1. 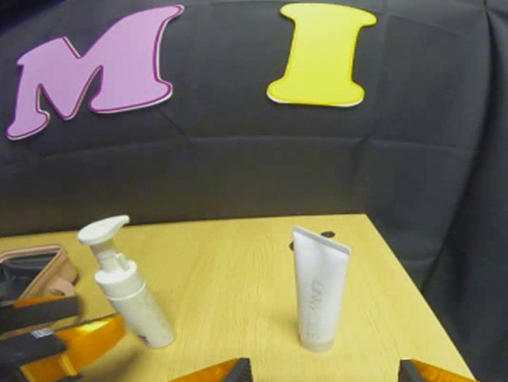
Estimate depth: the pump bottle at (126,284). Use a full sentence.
The pump bottle at (126,284) has a depth from the camera of 25.9 centimetres.

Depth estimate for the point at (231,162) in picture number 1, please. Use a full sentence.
The camera is separated from the point at (231,162) in picture number 1 by 56.4 centimetres.

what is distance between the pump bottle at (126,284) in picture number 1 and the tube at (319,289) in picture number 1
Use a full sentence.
Measured point to point, the pump bottle at (126,284) in picture number 1 and the tube at (319,289) in picture number 1 are 18.3 centimetres apart.

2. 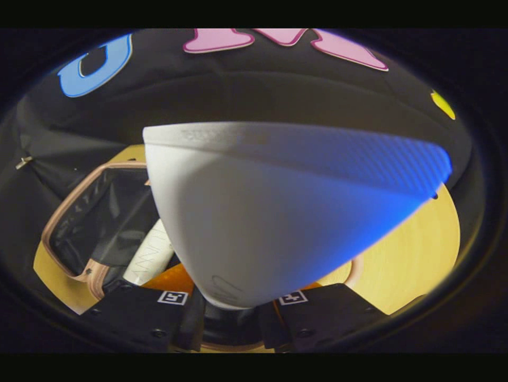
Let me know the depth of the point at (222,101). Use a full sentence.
Along the camera's viewing axis, the point at (222,101) is 29.7 centimetres out.

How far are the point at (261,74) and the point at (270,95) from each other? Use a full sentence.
In the real scene, the point at (261,74) and the point at (270,95) are separated by 5.2 centimetres, point to point.

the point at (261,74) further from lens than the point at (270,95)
no

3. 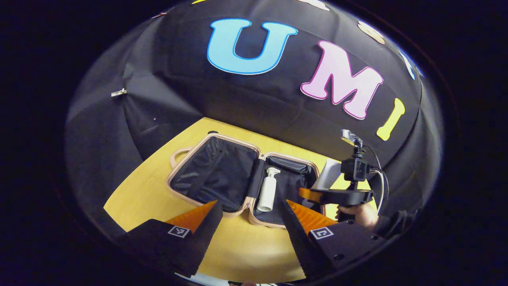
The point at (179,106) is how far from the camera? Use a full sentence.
Judging by eye, the point at (179,106) is 60.4 centimetres from the camera.

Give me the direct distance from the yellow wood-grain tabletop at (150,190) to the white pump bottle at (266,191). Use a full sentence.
A straight line from the yellow wood-grain tabletop at (150,190) to the white pump bottle at (266,191) would be 37.2 centimetres long.

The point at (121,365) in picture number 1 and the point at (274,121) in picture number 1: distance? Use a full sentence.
The point at (121,365) in picture number 1 and the point at (274,121) in picture number 1 are 48.0 centimetres apart.

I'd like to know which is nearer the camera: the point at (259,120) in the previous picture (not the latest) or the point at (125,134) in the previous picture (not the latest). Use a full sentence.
Between the point at (259,120) in the previous picture (not the latest) and the point at (125,134) in the previous picture (not the latest), the one more in the foreground is the point at (259,120) in the previous picture (not the latest).

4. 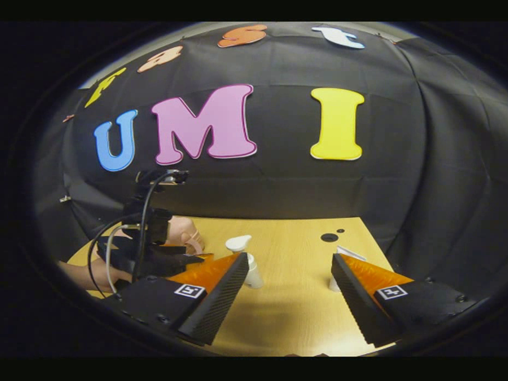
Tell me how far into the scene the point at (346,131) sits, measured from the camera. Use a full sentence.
The point at (346,131) is at a depth of 45.0 centimetres.

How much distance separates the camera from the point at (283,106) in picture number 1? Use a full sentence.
The depth of the point at (283,106) in picture number 1 is 51.9 centimetres.

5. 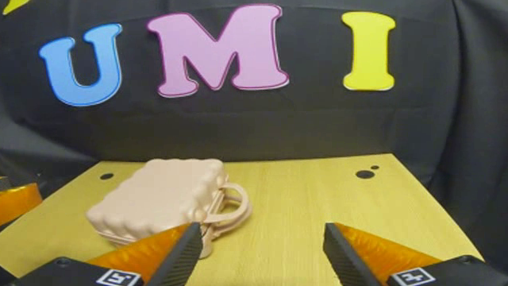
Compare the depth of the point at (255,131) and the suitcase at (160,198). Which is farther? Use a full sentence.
Between the point at (255,131) and the suitcase at (160,198), the more distant from the lens is the point at (255,131).

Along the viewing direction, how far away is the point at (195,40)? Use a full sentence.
The distance between the lens and the point at (195,40) is 61.8 centimetres.

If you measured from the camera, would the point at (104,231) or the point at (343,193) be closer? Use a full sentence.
Comparing the point at (104,231) with the point at (343,193), the nearer to the camera is the point at (104,231).

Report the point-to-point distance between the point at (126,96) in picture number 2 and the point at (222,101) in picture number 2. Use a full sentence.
Taking depth into account, the point at (126,96) in picture number 2 and the point at (222,101) in picture number 2 are 29.6 centimetres apart.

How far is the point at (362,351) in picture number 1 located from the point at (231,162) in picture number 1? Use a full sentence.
The point at (362,351) in picture number 1 and the point at (231,162) in picture number 1 sit about 42.2 centimetres from each other.

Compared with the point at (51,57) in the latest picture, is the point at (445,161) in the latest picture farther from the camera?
yes

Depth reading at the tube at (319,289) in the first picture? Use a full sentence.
From the lens, the tube at (319,289) in the first picture is about 23.9 centimetres away.

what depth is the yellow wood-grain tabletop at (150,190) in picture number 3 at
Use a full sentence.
The yellow wood-grain tabletop at (150,190) in picture number 3 is at a depth of 28.0 centimetres.

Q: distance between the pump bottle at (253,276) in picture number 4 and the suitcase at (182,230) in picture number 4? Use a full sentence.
In the real scene, the pump bottle at (253,276) in picture number 4 and the suitcase at (182,230) in picture number 4 are separated by 23.9 centimetres, point to point.

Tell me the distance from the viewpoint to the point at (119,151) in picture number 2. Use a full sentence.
From the lens, the point at (119,151) in picture number 2 is about 46.8 centimetres away.

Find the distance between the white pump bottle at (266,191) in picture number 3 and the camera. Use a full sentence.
The white pump bottle at (266,191) in picture number 3 has a depth from the camera of 35.1 centimetres.

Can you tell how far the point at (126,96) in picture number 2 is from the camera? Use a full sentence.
The point at (126,96) in picture number 2 lies at roughly 29.4 centimetres from the camera.

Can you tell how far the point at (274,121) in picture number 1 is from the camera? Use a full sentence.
Looking through the camera, the point at (274,121) in picture number 1 is about 53.2 centimetres away.

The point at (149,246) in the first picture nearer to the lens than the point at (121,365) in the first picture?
no

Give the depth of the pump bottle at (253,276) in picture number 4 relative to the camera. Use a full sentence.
In camera coordinates, the pump bottle at (253,276) in picture number 4 has a depth of 31.7 centimetres.

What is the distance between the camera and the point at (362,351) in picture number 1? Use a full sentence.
The point at (362,351) in picture number 1 lies at roughly 26.7 centimetres from the camera.

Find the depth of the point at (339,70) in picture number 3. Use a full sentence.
The picture puts the point at (339,70) in picture number 3 at a depth of 32.5 centimetres.

